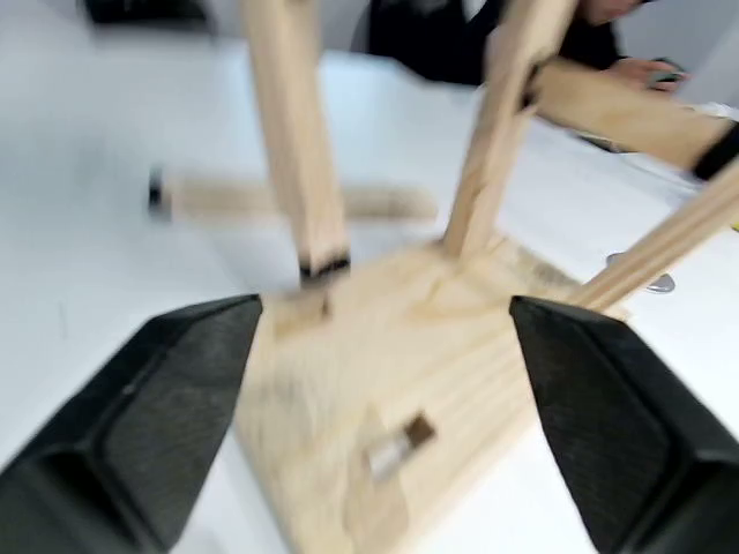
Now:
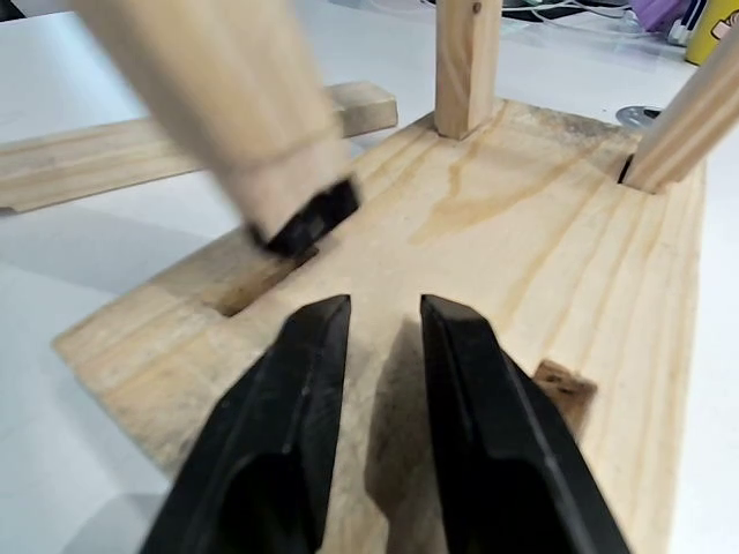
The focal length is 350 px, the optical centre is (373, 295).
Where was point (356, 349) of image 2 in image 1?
[329, 371]
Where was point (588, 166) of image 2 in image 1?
hidden
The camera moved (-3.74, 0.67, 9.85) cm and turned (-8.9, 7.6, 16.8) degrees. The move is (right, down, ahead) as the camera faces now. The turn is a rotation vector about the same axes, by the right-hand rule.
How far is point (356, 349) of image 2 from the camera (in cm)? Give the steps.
In image 1: (329, 371)
Lens distortion: small
With the camera's turn undone = (329, 371) rotated by (8.9, -7.6, -16.8) degrees = (299, 333)
Shift in x = 299 - 356 = -57 px
Pixels from centre = 299 - 373 = -74 px
Depth = (focal length * move right - pixels from centre * move ahead) / shift = (350 * (-3.74) - (-74) * 9.85) / (-57) = (-1309 - (-728.9)) / (-57) = -580.1 / (-57) = 10.2 cm
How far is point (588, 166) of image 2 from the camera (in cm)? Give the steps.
In image 1: hidden, so can't triangulate
Estimated depth ~ 17.5 cm
